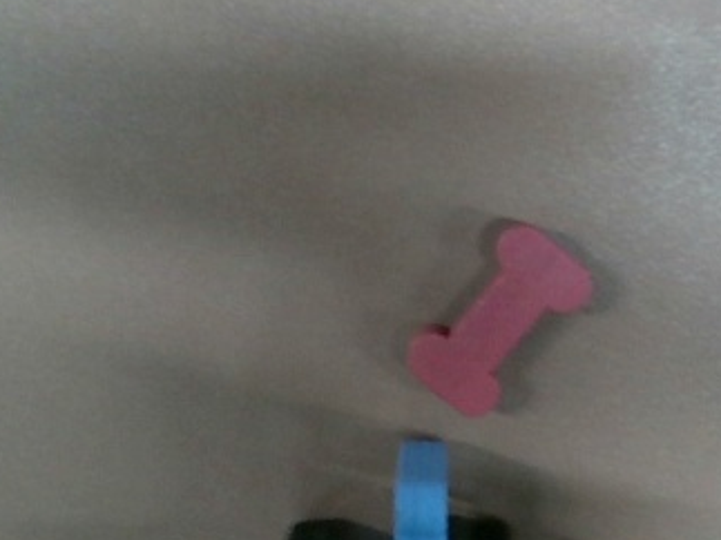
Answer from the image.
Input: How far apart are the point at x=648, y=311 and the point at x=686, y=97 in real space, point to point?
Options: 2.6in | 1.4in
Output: 1.4in
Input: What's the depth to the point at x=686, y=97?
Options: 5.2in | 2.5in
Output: 5.2in
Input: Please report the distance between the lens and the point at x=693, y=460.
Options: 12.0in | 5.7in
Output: 5.7in
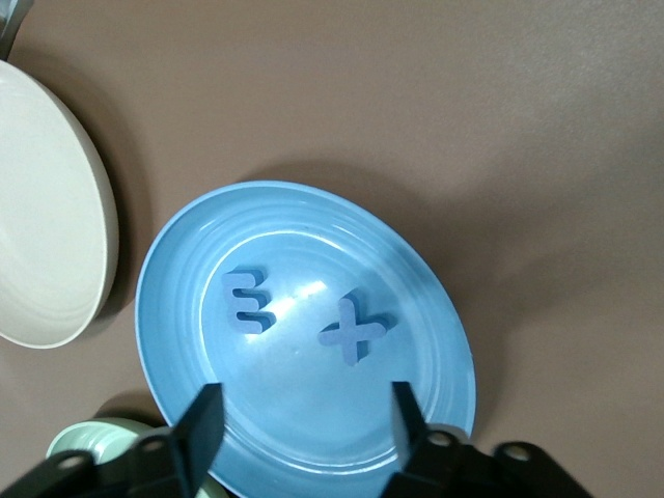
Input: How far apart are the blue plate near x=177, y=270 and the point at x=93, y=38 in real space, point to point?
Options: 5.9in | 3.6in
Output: 5.9in
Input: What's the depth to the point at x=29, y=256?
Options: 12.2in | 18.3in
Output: 12.2in
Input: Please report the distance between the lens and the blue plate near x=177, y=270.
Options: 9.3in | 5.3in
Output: 9.3in
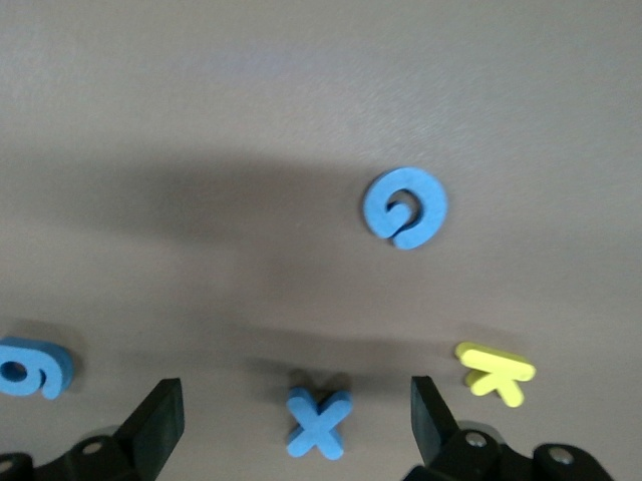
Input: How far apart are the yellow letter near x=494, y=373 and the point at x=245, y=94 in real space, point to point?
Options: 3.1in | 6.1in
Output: 6.1in
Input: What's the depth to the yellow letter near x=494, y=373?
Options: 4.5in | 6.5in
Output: 6.5in
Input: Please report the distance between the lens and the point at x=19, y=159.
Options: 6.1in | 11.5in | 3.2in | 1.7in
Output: 6.1in
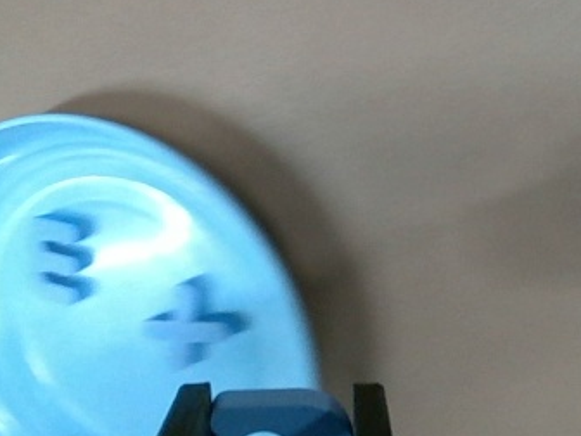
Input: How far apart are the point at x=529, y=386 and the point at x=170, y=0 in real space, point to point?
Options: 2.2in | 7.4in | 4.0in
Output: 7.4in
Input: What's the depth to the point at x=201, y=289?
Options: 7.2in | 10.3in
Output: 10.3in
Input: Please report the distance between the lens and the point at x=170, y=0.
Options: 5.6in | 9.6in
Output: 9.6in
